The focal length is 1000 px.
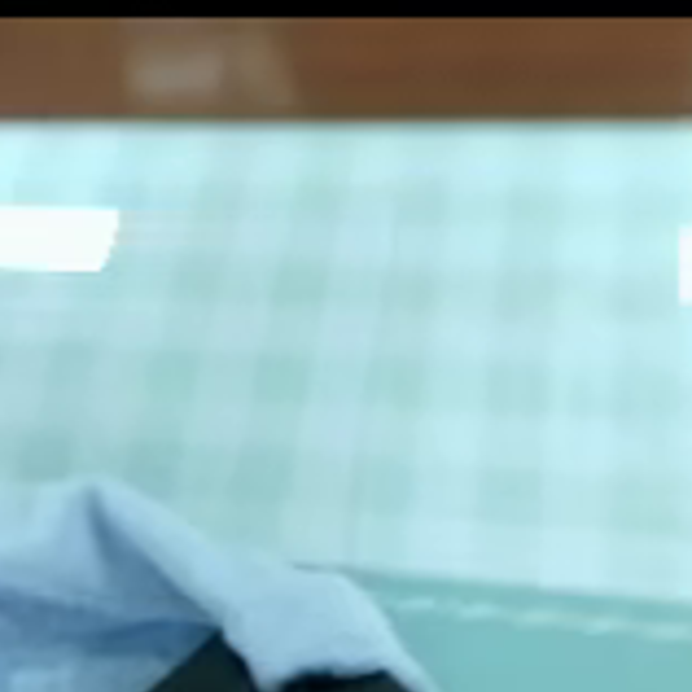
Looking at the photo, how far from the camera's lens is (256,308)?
707 mm

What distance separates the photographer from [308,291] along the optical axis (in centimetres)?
70.8

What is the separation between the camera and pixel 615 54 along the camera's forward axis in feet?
2.48

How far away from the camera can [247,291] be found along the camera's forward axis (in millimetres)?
709

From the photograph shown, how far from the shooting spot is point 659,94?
2.440 feet
